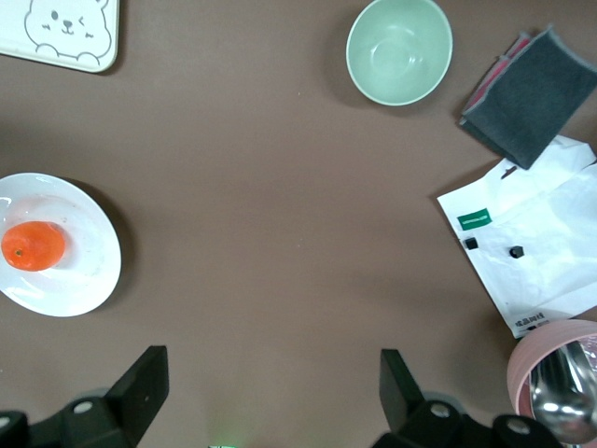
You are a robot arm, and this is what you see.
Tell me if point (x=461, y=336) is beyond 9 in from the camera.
Yes.
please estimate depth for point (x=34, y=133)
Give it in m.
The camera is 0.514 m from point (x=34, y=133).
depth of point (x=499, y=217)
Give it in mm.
That's 499 mm.
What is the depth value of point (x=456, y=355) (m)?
Roughly 0.569 m.
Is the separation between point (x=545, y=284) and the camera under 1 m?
Yes.
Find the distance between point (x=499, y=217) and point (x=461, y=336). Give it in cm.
The distance is about 19.5 cm.
